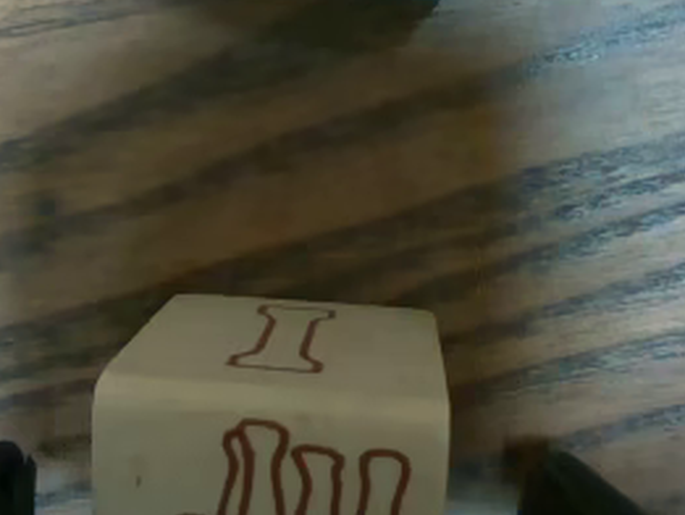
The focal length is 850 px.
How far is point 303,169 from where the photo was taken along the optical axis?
97mm

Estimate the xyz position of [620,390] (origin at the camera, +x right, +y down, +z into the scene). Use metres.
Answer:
(0.032, 0.015, 0.101)

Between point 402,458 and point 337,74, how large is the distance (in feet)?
0.142

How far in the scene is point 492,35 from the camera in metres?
0.093

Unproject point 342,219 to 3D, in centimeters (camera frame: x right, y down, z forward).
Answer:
(0.0, -0.5, 9.8)

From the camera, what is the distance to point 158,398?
7.5 centimetres

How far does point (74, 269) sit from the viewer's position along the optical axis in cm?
10.2

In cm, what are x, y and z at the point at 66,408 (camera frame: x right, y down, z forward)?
(-3.4, 1.9, 10.6)

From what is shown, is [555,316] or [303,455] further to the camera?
[555,316]

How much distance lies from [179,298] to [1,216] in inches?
0.95

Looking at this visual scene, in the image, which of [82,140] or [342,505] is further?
[82,140]

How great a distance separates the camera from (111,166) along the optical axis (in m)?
0.099

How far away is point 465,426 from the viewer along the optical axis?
0.339ft

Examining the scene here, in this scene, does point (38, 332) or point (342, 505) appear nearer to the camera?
point (342, 505)

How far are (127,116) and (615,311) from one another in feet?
0.198

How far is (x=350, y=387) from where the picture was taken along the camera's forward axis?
76 millimetres

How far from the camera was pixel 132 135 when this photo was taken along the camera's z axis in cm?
9.8

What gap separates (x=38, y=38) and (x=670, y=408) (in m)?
0.085

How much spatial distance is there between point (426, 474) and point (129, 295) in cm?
4.5

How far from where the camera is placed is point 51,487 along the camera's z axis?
10.8cm
